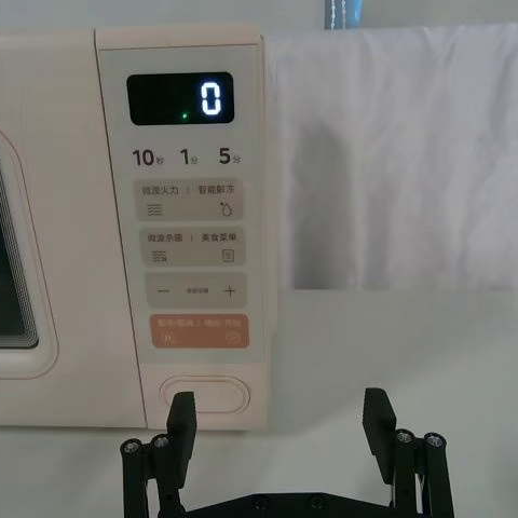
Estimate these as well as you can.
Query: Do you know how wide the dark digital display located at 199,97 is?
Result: Around 2.4 cm
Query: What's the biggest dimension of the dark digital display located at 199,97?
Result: Around 5.2 cm
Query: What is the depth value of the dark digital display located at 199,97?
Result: Around 20.9 cm
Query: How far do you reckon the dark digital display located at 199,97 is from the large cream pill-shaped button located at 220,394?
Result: Around 17.7 cm
